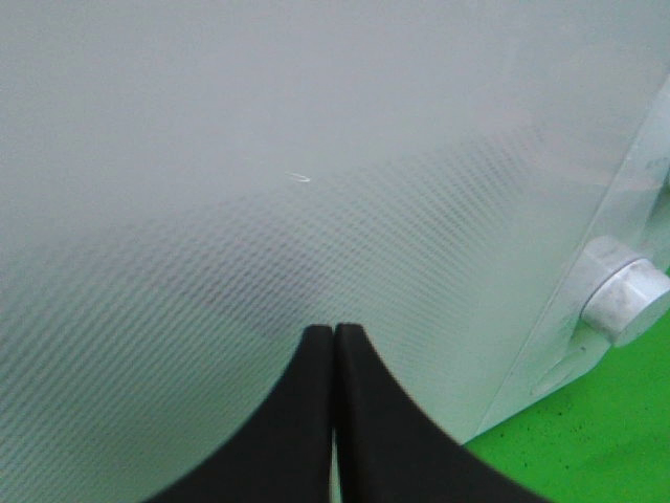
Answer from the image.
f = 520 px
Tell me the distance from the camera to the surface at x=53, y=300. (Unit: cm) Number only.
12.0
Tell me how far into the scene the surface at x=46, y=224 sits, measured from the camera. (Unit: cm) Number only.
11.1
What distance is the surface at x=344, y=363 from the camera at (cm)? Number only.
9.7
